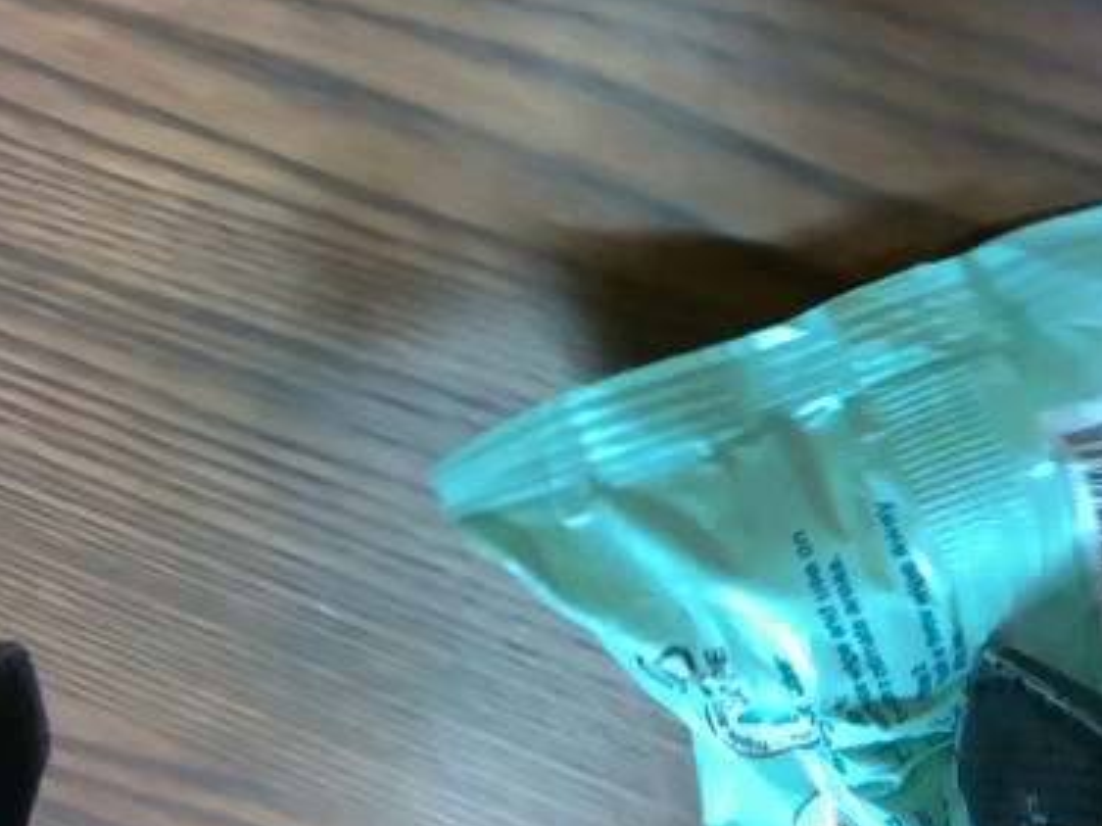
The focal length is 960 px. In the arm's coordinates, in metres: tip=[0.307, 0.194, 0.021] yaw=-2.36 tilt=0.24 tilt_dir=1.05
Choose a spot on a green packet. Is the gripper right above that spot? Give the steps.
Green packet: pixel (1059, 451)
Where the gripper would land: (556, 512)
Gap right in the picture ≈ 0.051 m
Gap up in the picture ≈ 0.024 m
Picture right, in the arm's axes = (cos(yaw), sin(yaw)) = (cos(-2.36), sin(-2.36)) = (-0.710, -0.704)
Picture up, in the arm's axes = (-sin(yaw), cos(yaw)) = (0.704, -0.710)
Move = gap right * picture right + gap up * picture up = 0.051 * (-0.710, -0.704) + 0.024 * (0.704, -0.710) = (-0.019, -0.053) m
Goal = tip + move = (0.307, 0.194) + (-0.019, -0.053) = (0.288, 0.141) m
Distance to move = sqrt((-0.019)^2 + (-0.053)^2) = 0.056 m
Lined up (within 0.02 m)? 0.056 >= 0.02, so no
